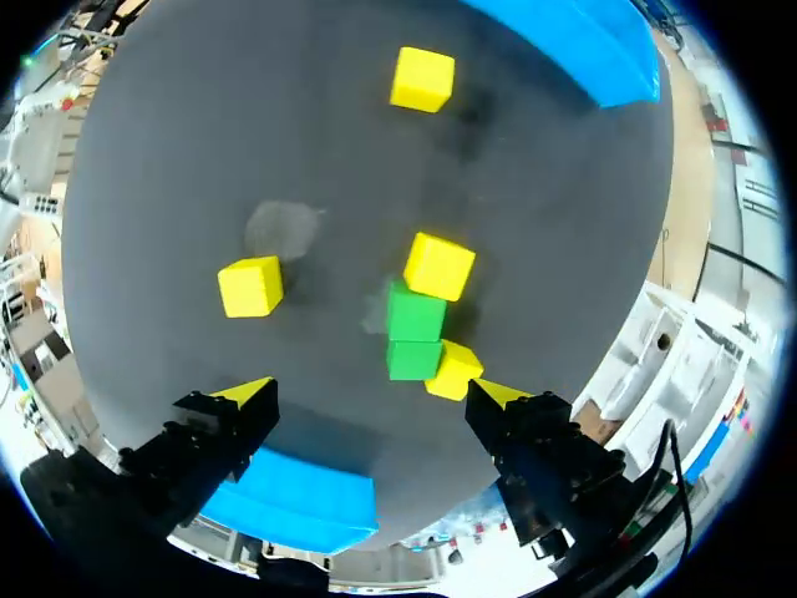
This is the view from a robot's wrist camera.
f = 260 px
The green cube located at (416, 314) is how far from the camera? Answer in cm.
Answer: Around 14.5 centimetres.
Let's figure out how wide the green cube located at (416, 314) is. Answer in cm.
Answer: My estimate is 3.2 centimetres.
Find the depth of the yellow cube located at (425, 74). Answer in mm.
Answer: Around 102 millimetres.
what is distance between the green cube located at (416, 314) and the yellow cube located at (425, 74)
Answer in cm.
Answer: Close to 13.4 centimetres.
